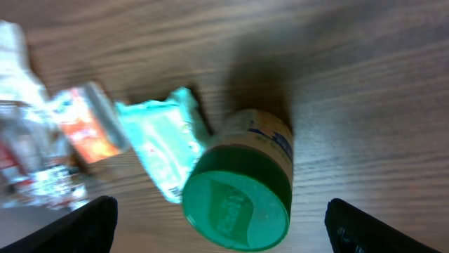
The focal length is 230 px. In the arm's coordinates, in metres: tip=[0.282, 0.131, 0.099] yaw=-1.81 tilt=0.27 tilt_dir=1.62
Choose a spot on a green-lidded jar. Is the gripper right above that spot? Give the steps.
Green-lidded jar: at (237, 190)
Spot straight below the gripper: (238, 159)
Offset right in the picture ~ 0.002 m
Offset up in the picture ~ -0.013 m
Picture right, in the arm's axes = (cos(yaw), sin(yaw)) = (cos(-1.81), sin(-1.81)) = (-0.237, -0.972)
Picture up, in the arm's axes = (-sin(yaw), cos(yaw)) = (0.972, -0.237)
Move = offset right * picture right + offset up * picture up = 0.002 * (-0.237, -0.972) + (-0.013) * (0.972, -0.237) = (-0.013, 0.001) m
Target = tip + move = (0.282, 0.131) + (-0.013, 0.001) = (0.269, 0.132) m
Length of the move = sqrt((-0.013)**2 + 0.001**2) = 0.013 m
Lined up (within 0.02 m)? 0.013 < 0.02, so yes
